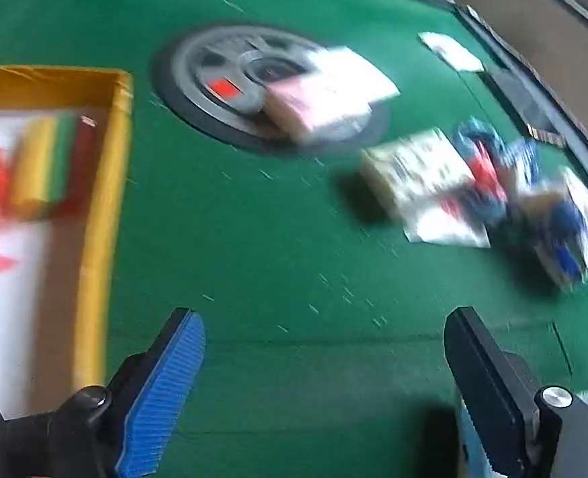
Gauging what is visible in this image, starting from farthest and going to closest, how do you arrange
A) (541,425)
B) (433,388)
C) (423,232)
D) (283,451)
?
(423,232)
(433,388)
(283,451)
(541,425)

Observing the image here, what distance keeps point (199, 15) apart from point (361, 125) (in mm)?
231

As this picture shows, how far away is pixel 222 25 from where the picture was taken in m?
0.40

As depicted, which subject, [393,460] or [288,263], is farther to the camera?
[288,263]

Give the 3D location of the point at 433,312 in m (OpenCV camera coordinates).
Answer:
(0.087, 0.048, 0.249)

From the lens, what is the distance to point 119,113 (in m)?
0.23

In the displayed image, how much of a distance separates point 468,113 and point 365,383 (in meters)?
0.35

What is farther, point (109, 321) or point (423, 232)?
point (423, 232)

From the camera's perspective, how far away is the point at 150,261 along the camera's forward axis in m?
0.22

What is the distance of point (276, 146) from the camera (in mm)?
305

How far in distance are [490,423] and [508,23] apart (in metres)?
1.72

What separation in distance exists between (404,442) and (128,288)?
16.6 centimetres

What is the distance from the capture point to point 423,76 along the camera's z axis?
45.1 cm

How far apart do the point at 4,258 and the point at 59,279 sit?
0.04 metres

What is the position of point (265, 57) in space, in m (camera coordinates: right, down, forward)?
(-0.030, -0.178, 0.381)

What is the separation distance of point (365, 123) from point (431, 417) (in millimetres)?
250

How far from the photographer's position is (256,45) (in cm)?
39.1

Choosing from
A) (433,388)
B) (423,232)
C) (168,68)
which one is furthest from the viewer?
(168,68)

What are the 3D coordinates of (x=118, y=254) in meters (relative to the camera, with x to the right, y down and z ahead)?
(-0.099, 0.010, 0.219)

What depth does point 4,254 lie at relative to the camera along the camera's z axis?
18.8 centimetres

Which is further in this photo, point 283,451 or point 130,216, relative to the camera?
point 130,216

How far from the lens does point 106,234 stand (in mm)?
198

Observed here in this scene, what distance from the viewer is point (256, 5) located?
1.496 feet
